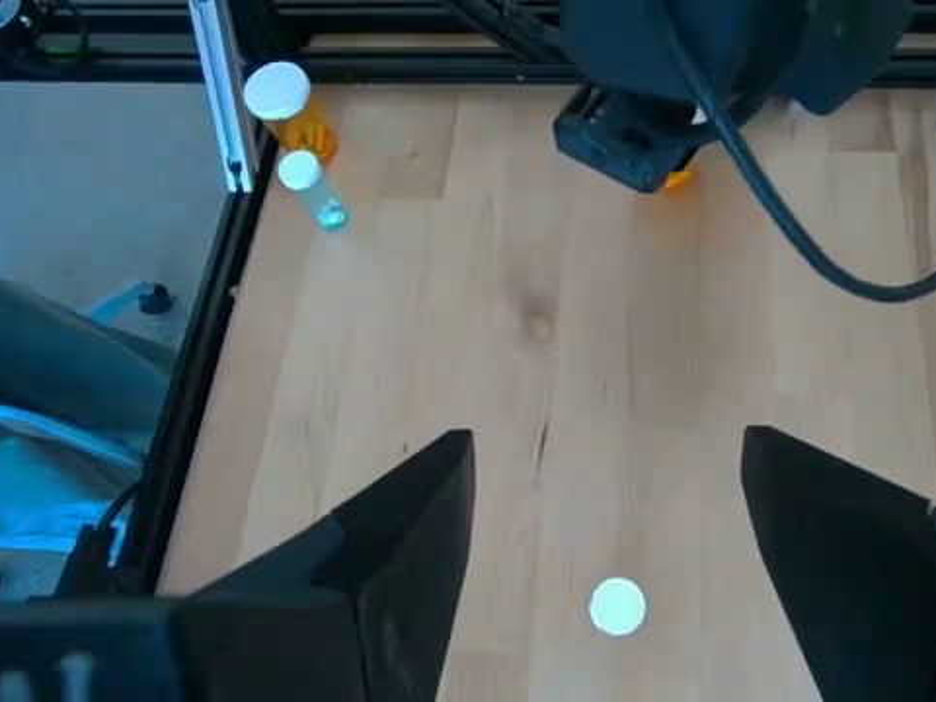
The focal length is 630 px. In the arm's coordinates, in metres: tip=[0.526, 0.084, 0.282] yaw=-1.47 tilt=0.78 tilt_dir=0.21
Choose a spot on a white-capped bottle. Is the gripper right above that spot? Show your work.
White-capped bottle: at (617, 609)
Spot straight below the gripper: (628, 574)
Gap right in the image: about -0.005 m
Gap up in the image: about -0.021 m
Image right, in the arm's axes = (cos(yaw), sin(yaw)) = (cos(-1.47), sin(-1.47)) = (0.101, -0.995)
Image up, in the arm's axes = (-sin(yaw), cos(yaw)) = (0.995, 0.101)
Move = gap right * image right + gap up * image up = -0.005 * (0.101, -0.995) + (-0.021) * (0.995, 0.101) = (-0.021, 0.003) m
Target = tip + move = (0.526, 0.084) + (-0.021, 0.003) = (0.505, 0.087) m
Length of the move = sqrt((-0.021)^2 + 0.003^2) = 0.021 m
Lined up (within 0.02 m)? 0.021 >= 0.02, so no
